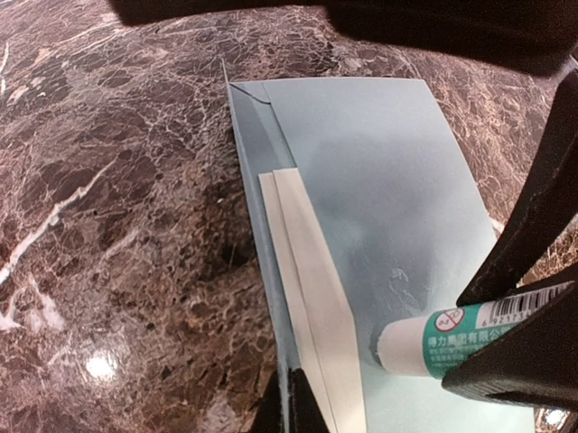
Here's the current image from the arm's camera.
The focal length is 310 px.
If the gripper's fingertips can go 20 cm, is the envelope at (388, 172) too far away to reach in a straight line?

Nope.

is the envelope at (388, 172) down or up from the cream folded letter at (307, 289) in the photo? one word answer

Up.

